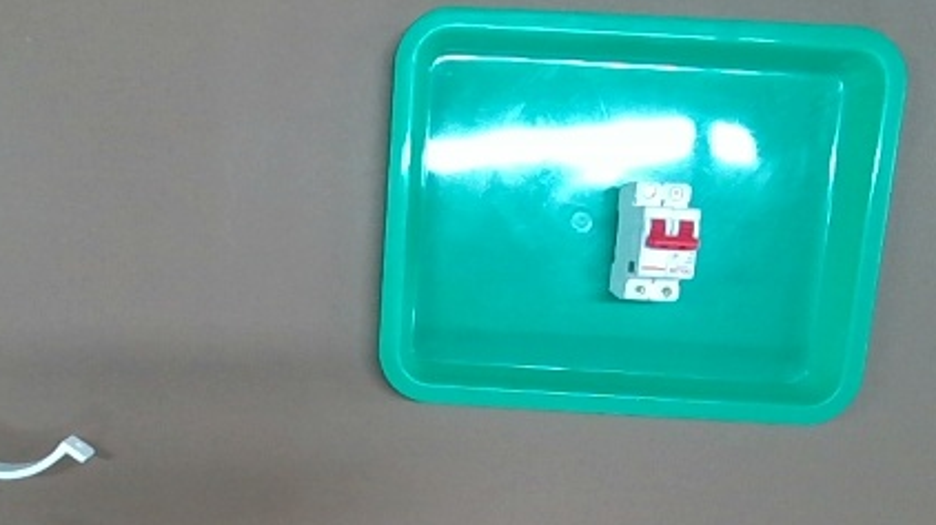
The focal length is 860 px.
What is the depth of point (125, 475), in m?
0.648
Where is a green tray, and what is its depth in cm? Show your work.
Position in the image: (528, 114)
Edges: (389, 201), (883, 228)
Size in pixels = sqrt((883 - 389)**2 + (228 - 201)**2) = 495 px
Real size ~ 33.0 cm
Depth = focal length * real size / size in pixels = 860 * 33.0 / 495 = 57.3 cm
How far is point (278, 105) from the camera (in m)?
0.599
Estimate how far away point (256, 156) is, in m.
0.605
